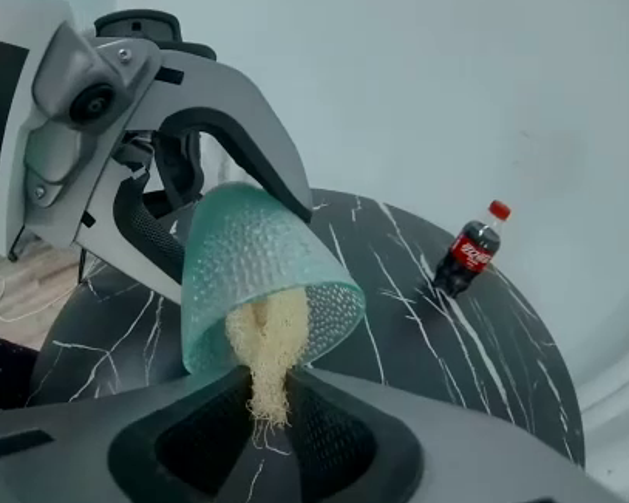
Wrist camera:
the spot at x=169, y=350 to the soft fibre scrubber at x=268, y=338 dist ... 16.0 cm.
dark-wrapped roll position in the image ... Dark-wrapped roll not found.
